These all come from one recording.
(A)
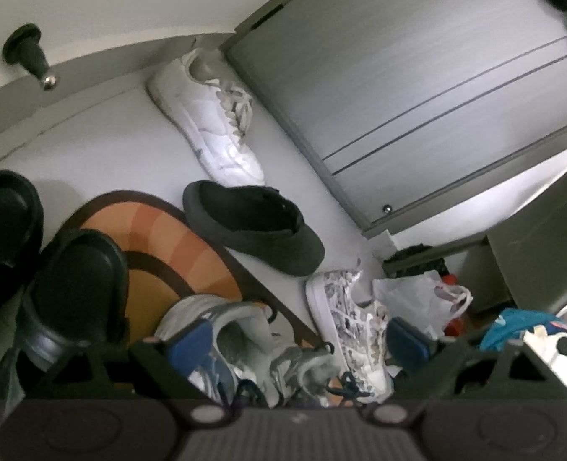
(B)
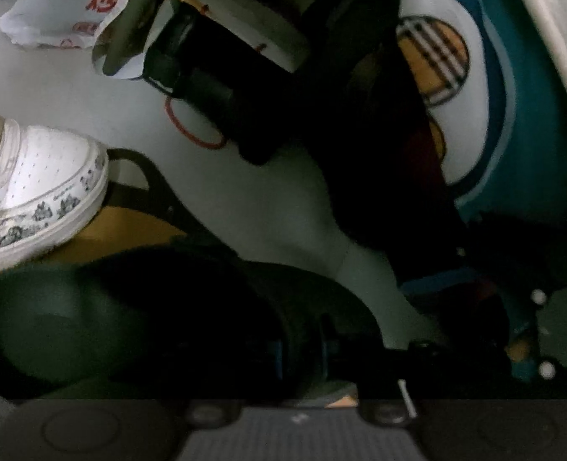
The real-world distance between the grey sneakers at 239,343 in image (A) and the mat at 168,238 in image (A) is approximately 17.2cm.
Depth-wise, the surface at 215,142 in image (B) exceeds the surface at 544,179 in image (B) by 22.8cm.
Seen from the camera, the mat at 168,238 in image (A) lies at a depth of 37.4cm.
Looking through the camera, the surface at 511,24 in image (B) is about 9.0cm away.
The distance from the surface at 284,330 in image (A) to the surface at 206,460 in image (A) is 44.6cm.
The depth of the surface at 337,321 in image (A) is 52.5cm.
